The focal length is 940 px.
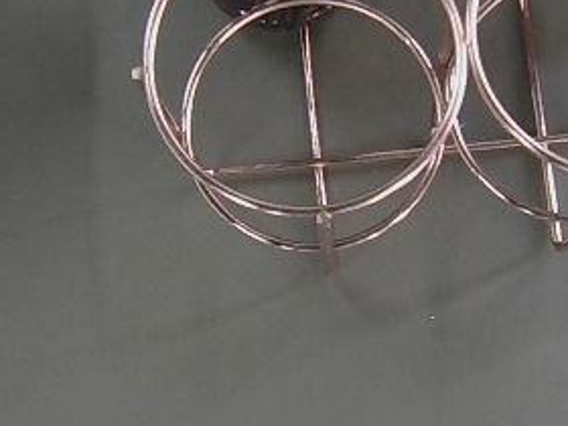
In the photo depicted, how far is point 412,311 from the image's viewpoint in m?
0.359

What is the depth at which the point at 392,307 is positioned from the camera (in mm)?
360

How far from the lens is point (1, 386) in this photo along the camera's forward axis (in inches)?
14.30

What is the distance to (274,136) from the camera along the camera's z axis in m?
0.376

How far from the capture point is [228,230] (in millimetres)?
370

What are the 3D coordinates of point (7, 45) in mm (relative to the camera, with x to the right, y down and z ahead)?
(-109, -66, 391)

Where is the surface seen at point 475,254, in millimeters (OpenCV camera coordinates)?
(74, 16, 362)

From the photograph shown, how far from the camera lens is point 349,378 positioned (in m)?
0.355

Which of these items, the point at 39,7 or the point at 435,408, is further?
the point at 39,7

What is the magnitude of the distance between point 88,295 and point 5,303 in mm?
32

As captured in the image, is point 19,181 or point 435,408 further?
point 19,181

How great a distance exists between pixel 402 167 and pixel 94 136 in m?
0.122

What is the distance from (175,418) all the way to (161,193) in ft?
0.287

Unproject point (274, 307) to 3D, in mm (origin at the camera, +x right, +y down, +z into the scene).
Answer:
(-3, 36, 363)

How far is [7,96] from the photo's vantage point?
1.267ft

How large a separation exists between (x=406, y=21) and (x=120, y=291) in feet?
0.509

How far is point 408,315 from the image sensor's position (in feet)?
1.177

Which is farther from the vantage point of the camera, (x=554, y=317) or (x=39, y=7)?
(x=39, y=7)

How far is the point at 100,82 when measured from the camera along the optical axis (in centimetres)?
38.5

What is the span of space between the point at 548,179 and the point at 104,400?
0.625ft

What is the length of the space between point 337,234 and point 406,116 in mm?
55
